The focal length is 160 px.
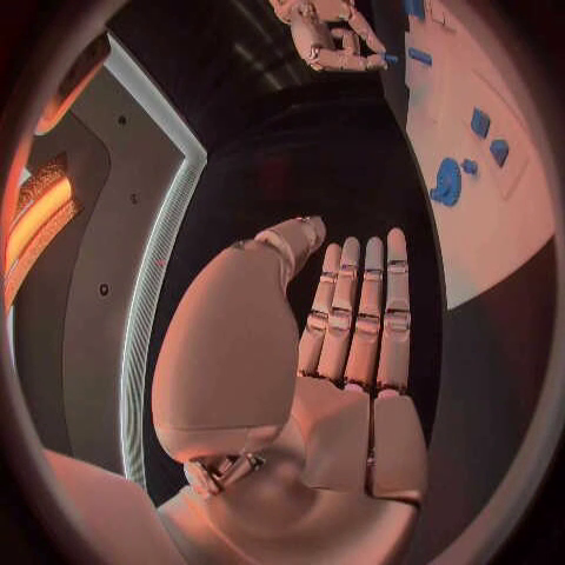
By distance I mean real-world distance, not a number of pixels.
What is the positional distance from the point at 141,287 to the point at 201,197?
0.754m

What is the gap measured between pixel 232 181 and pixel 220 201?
0.138 metres

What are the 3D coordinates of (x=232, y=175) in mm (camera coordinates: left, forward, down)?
(369, 1006, -611)

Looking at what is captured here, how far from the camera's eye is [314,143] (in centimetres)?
74.9

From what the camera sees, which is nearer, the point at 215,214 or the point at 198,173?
the point at 215,214

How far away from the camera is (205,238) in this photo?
0.960m

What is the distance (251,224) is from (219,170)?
0.689 meters

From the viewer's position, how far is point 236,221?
33.88 inches

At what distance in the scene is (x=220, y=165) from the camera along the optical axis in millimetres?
1137

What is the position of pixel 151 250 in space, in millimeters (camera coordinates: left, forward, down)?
(1084, 1031, -220)

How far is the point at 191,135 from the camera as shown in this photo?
1115 mm

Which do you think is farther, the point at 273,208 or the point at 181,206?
the point at 181,206

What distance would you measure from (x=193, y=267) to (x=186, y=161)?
1.070m

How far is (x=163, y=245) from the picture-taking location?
43.10 inches

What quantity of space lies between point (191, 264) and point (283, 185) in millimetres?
710

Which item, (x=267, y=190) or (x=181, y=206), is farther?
(x=181, y=206)

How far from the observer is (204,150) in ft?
4.151

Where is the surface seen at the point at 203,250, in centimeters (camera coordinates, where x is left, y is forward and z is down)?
(52.0, 93.9, -17.2)

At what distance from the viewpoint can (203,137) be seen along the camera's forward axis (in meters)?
1.151

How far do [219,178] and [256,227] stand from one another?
635 mm

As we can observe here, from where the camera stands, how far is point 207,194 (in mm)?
1099
